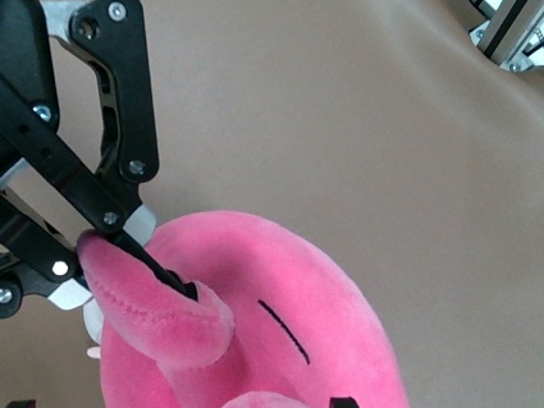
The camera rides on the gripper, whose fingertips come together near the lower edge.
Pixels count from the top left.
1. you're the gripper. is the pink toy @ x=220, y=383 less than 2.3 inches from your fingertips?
Yes.
